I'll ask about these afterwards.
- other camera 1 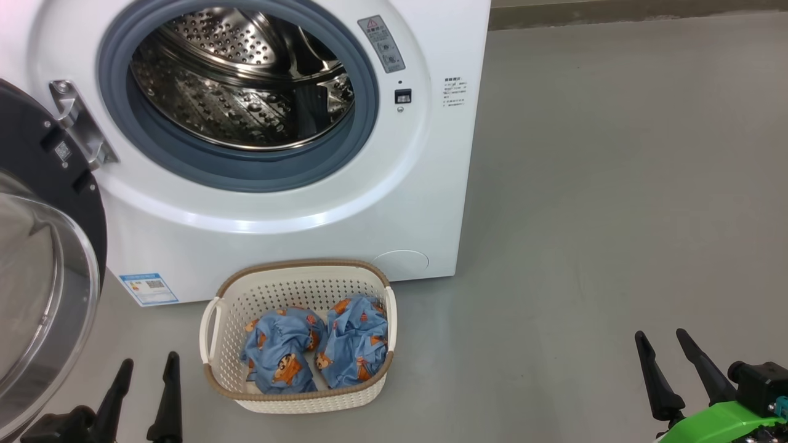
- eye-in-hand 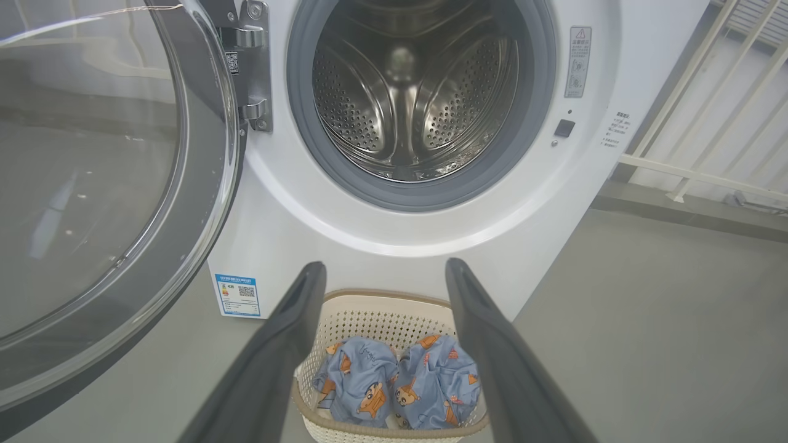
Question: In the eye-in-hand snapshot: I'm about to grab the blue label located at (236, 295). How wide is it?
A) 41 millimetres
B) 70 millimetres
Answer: B) 70 millimetres

